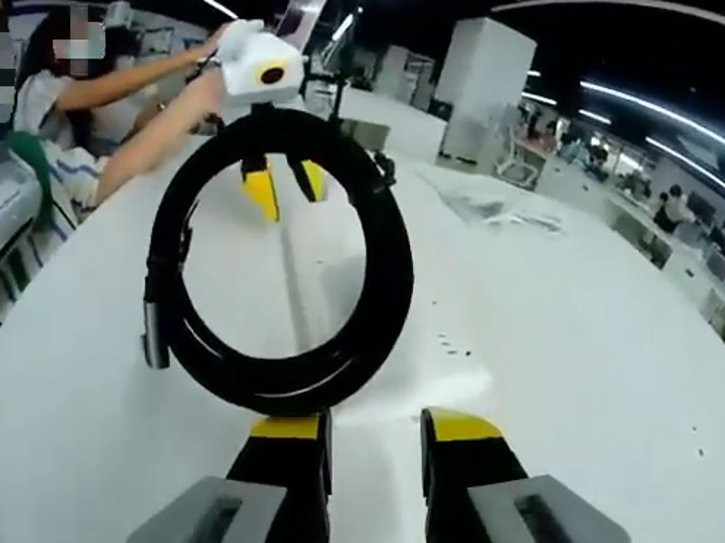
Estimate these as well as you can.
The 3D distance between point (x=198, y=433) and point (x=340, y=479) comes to 2.9 in.
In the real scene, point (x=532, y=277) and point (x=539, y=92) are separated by 222.3 in, point to point.
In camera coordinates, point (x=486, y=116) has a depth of 153.0 in.
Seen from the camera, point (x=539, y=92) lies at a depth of 160.5 in.
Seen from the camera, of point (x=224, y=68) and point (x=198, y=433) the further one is point (x=224, y=68).
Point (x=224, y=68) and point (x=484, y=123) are 181.7 in apart.
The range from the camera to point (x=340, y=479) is 4.8 in.
